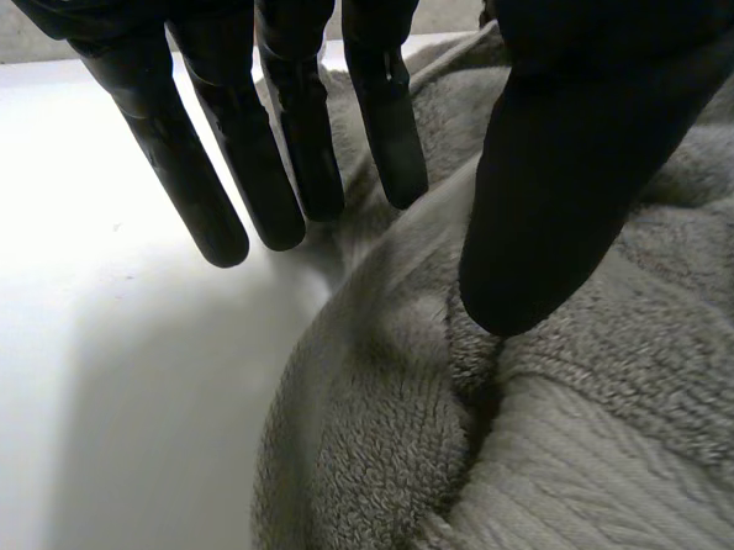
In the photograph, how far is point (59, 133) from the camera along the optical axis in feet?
1.170

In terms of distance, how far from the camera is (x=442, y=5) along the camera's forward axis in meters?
0.825

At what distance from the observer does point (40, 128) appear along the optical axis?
1.210 feet

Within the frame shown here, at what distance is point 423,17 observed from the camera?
821 millimetres

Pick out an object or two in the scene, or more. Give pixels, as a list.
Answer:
- towel (569,454)

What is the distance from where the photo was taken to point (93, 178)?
28.6 cm
